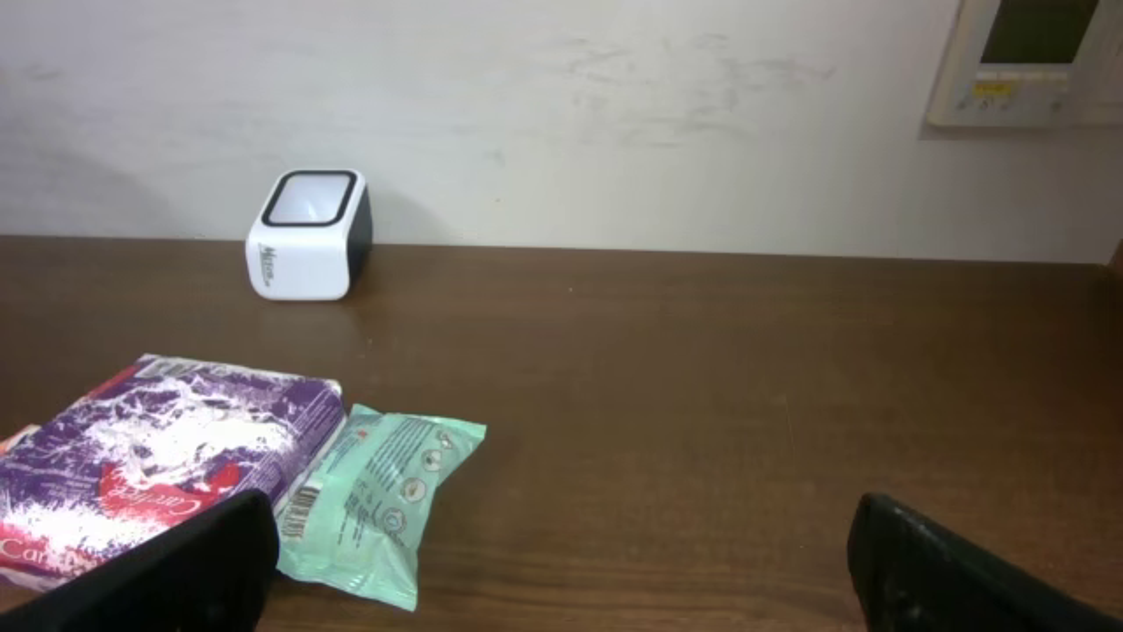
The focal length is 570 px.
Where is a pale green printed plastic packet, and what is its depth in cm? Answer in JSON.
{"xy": [353, 518], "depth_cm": 25.6}
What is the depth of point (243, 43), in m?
0.54
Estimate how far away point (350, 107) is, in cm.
56.4
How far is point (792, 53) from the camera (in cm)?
51.8
